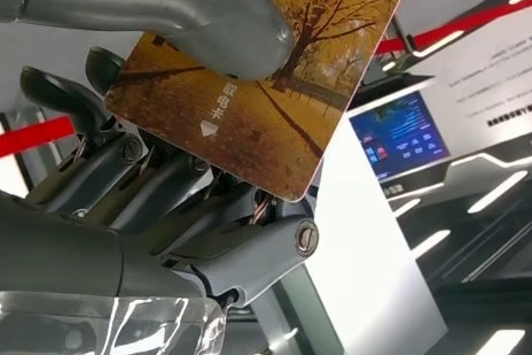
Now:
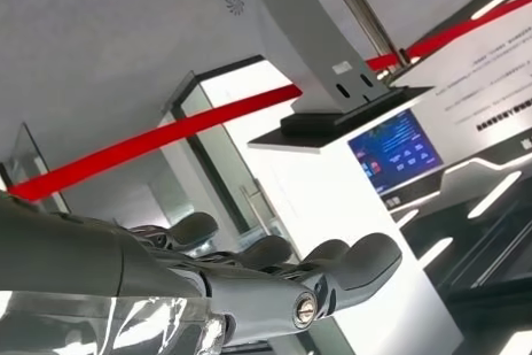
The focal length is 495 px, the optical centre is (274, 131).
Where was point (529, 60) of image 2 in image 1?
out of view
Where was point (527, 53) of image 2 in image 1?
out of view
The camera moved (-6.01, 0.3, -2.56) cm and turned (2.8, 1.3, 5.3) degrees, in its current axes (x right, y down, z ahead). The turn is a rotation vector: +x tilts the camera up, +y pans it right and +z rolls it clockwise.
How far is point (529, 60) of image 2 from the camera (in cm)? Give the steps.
Same point in image 1: out of view, so can't triangulate
Depth ≈ 618.9 cm
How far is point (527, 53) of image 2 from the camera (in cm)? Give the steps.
Same point in image 1: out of view, so can't triangulate
Depth ≈ 617.9 cm
